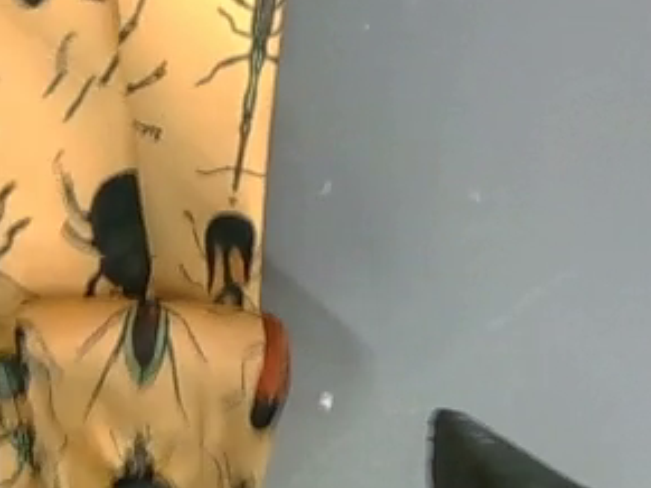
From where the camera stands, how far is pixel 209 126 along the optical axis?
0.426ft

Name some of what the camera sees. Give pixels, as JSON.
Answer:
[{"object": "tie", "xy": [74, 74]}]

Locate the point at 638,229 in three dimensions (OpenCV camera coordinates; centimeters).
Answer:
(5.6, -0.2, 16.7)

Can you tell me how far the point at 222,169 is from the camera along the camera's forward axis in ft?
0.44

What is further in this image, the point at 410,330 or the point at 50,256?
the point at 410,330

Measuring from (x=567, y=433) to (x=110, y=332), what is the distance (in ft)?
0.35

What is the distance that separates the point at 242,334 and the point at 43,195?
0.124 ft

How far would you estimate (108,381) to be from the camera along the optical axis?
129mm

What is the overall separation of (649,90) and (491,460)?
7.0 centimetres

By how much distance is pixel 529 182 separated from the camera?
0.16 m

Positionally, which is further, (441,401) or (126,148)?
(441,401)

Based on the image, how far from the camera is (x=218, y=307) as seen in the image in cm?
14.0

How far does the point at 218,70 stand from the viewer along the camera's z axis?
0.13 metres

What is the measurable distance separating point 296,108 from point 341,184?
0.02m

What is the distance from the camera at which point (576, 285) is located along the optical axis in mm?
170

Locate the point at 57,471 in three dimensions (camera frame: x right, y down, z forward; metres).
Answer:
(-0.042, 0.036, 0.132)

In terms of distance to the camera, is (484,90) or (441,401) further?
(441,401)

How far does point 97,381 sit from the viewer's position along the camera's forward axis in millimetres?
128
